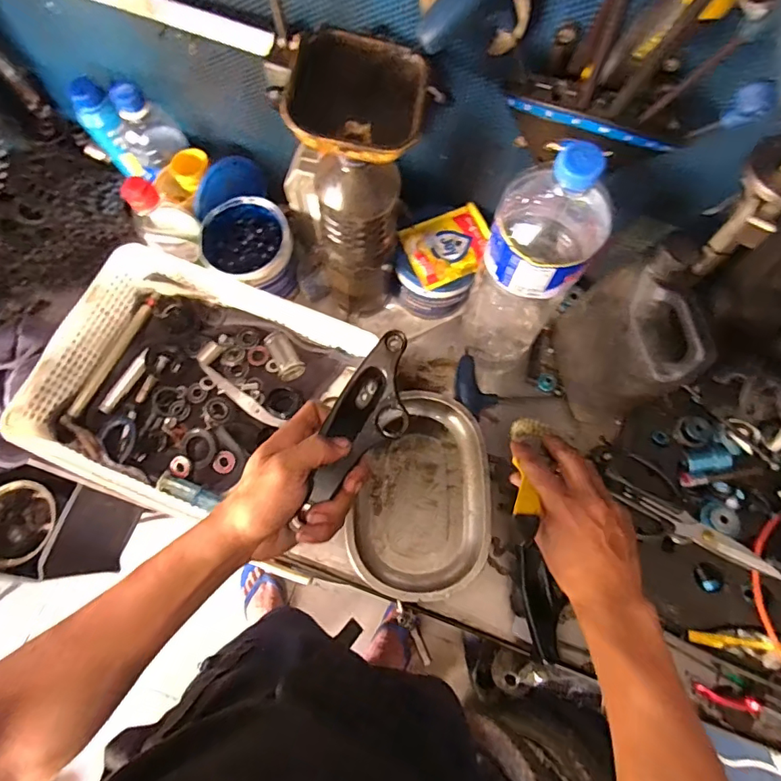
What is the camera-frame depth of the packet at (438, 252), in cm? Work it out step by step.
Edges: (408, 263), (489, 231)
Real size across the line of sight ≈ 9.7 cm
Size in pixels = sqrt((489 - 408)^2 + (263 - 231)^2) = 87 px
Focal length ≈ 500 px
Depth = focal length * real size / size in pixels = 500 * 9.7 / 87 = 55.7 cm
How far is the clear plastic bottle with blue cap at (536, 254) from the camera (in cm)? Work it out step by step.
Edges: (604, 153), (466, 350)
Real size across the line of sight ≈ 23.2 cm
Size in pixels = sqrt((604 - 466)^2 + (350 - 153)^2) = 241 px
Depth = focal length * real size / size in pixels = 500 * 23.2 / 241 = 48.1 cm
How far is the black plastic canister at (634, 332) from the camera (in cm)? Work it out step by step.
Edges: (688, 243), (580, 422)
Real size across the line of sight ≈ 21.9 cm
Size in pixels = sqrt((688 - 580)^2 + (422 - 243)^2) = 209 px
Depth = focal length * real size / size in pixels = 500 * 21.9 / 209 = 52.4 cm
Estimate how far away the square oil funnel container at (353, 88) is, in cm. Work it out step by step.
Edges: (284, 86), (423, 119)
Real size across the line of sight ≈ 10.3 cm
Size in pixels = sqrt((423 - 284)^2 + (119 - 86)^2) = 143 px
Depth = focal length * real size / size in pixels = 500 * 10.3 / 143 = 36.0 cm
